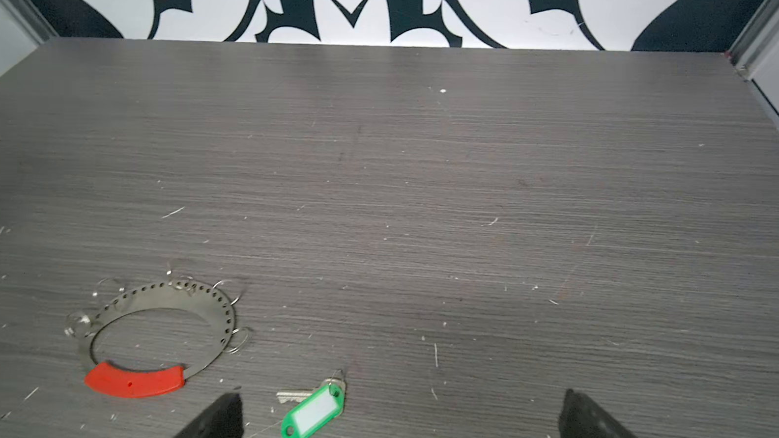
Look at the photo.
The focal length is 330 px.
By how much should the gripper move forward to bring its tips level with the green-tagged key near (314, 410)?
Close to 0.098 metres.

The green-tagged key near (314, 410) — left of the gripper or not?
yes

